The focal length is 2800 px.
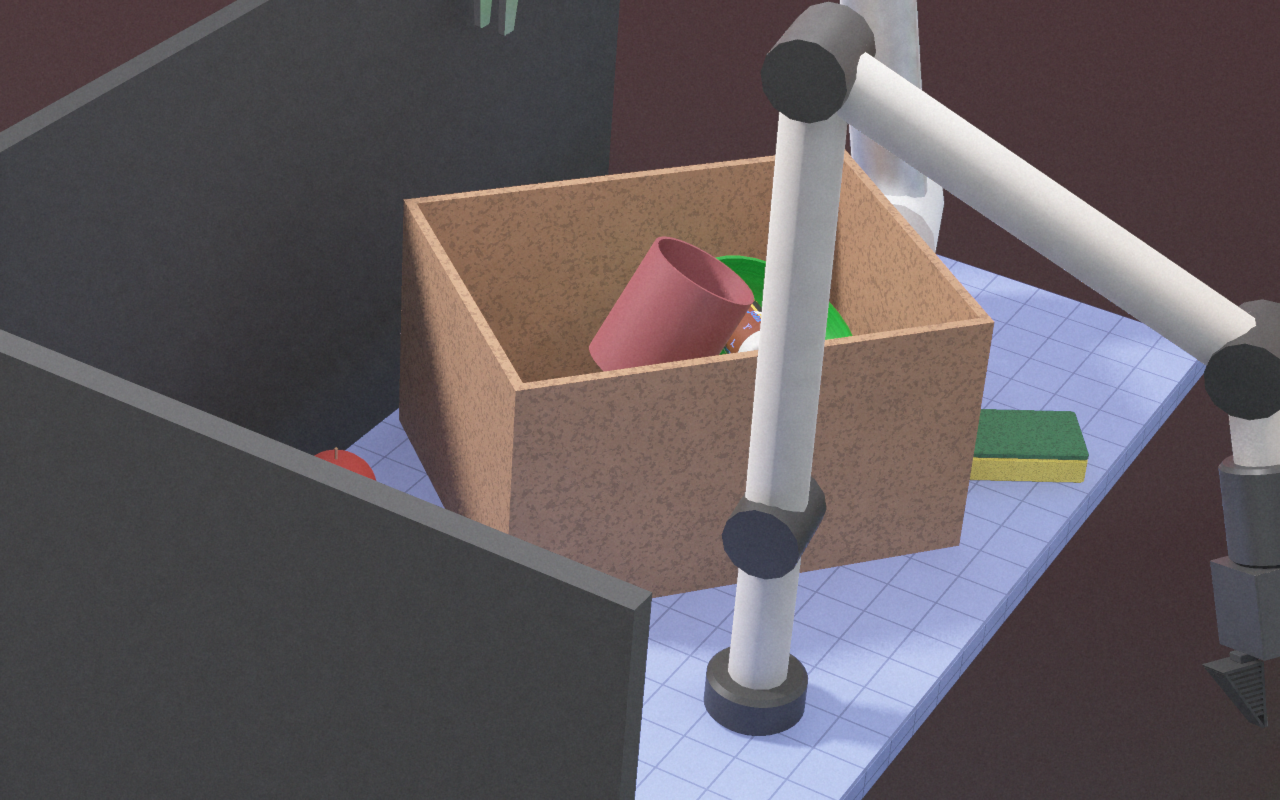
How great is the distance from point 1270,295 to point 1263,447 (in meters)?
2.190

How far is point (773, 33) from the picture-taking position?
465.6 centimetres

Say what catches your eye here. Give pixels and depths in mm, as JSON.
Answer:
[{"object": "sponge", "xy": [1029, 447], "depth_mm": 2416}]

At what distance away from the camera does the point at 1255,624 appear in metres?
1.918

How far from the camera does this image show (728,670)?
83.54 inches

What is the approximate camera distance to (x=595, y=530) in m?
2.192

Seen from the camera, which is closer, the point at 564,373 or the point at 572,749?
the point at 572,749

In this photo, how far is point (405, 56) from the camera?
8.150ft

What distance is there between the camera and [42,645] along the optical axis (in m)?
1.844

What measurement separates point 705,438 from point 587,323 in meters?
0.300

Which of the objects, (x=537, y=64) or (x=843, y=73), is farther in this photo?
(x=537, y=64)

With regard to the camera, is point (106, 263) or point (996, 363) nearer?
point (106, 263)

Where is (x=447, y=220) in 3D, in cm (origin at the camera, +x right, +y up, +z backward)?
(-16.1, 15.0, -233.9)

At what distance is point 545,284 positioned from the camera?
94.84 inches

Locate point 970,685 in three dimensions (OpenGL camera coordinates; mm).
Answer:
(382, -330, -3236)

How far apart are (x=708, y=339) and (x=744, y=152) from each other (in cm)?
214.6

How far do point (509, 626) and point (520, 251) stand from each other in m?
0.814

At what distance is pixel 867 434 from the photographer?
2.237m
